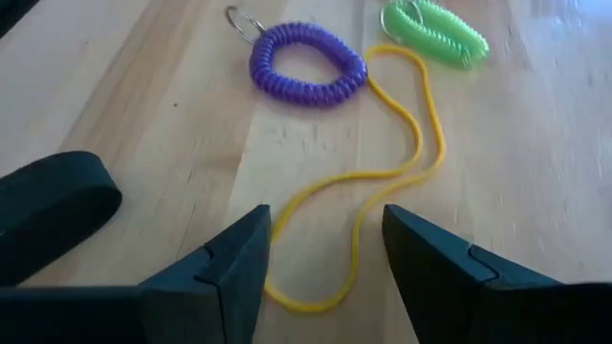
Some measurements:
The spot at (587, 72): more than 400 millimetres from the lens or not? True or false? false
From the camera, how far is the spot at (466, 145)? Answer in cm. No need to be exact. Maybe 13 centimetres.
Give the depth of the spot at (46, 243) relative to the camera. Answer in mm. Roughly 101 millimetres.
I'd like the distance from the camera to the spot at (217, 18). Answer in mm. The camera is 167 millimetres from the spot at (217, 18).
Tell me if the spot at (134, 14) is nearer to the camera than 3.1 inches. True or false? false
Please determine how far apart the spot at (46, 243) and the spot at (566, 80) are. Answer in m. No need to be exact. It comes to 0.23 metres.
